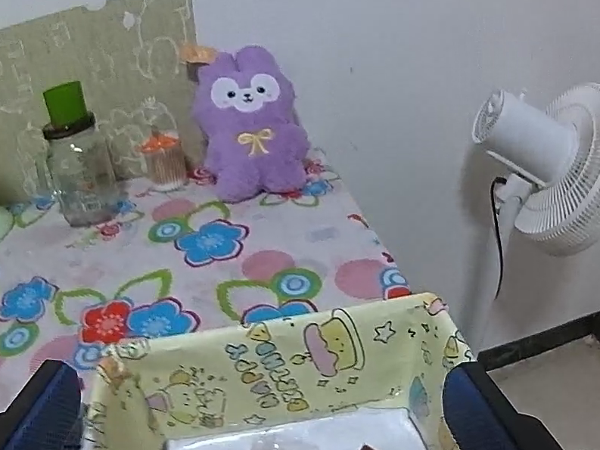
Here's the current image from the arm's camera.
Q1. If an object at the centre and the white floor fan were listed from right to left, would the white floor fan be listed after or before the centre object?
A1. before

Q2. Would the white floor fan be in the half of this photo touching the neighbouring image if the neighbour went on the left?
A2. no

